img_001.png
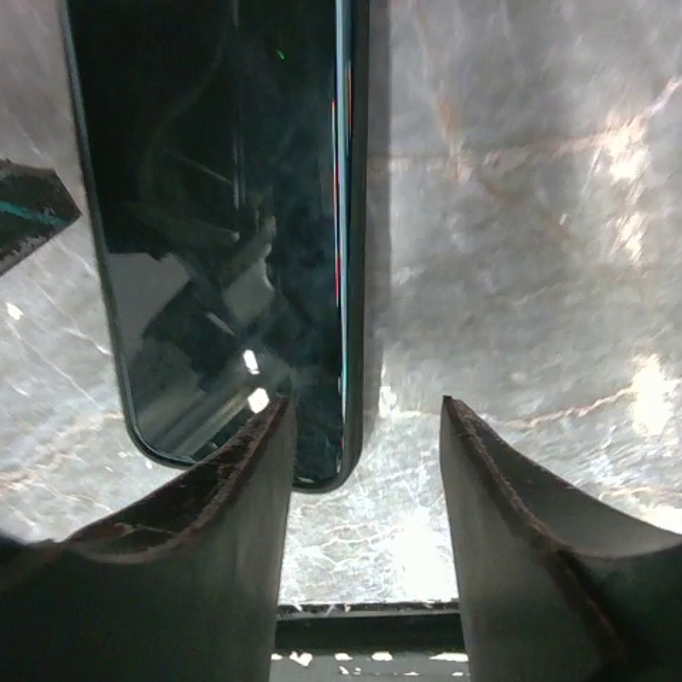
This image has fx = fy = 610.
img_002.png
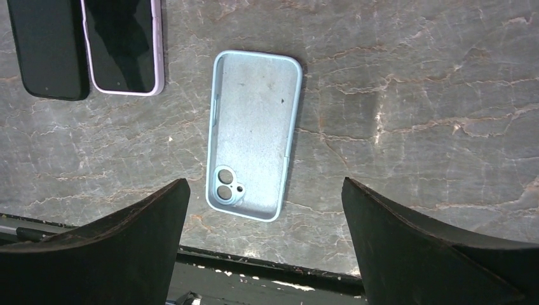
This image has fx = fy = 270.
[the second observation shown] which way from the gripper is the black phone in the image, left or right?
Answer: left
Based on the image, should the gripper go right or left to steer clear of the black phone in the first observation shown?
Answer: right
